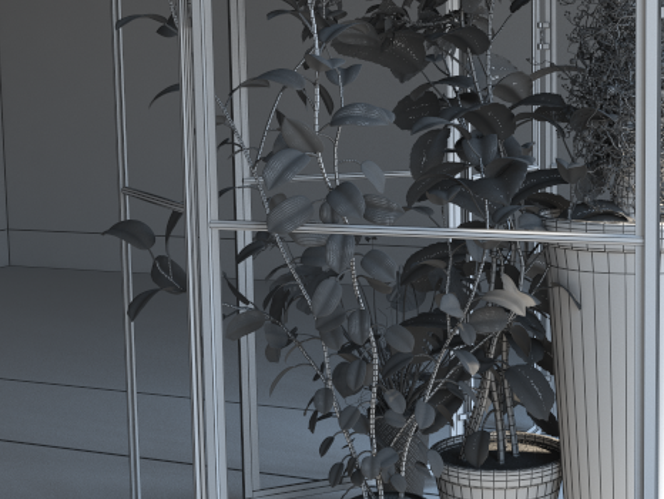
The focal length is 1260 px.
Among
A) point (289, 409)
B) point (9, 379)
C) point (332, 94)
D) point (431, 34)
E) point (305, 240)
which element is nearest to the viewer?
point (305, 240)

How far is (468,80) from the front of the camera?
12.7 feet

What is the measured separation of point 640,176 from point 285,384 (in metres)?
4.04

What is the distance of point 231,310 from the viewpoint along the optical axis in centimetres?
868

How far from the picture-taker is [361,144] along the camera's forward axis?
31.1 ft

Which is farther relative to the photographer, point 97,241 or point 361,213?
point 97,241

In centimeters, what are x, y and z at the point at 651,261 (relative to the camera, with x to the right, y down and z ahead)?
(66, 3, 255)

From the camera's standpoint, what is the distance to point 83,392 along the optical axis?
6.39 m

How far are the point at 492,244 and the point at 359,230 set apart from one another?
49 cm

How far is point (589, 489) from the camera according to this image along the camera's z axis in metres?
3.50

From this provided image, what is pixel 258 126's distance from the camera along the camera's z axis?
992cm

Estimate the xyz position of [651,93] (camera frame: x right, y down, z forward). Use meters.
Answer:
(0.65, -0.32, 2.51)

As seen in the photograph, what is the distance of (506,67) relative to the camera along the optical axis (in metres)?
4.22

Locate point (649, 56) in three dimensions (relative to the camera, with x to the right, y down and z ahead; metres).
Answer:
(0.64, -0.39, 2.50)

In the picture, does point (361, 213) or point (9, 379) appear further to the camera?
point (9, 379)

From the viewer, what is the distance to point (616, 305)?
334 cm

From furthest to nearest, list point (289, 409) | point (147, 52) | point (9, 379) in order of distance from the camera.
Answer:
point (147, 52)
point (9, 379)
point (289, 409)

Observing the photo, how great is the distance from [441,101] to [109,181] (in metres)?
6.70

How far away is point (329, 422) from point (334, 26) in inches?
121

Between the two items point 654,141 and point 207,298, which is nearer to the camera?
point 654,141

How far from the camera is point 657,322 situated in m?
2.56

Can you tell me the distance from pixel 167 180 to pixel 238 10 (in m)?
6.32

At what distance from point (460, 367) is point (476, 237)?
999 mm
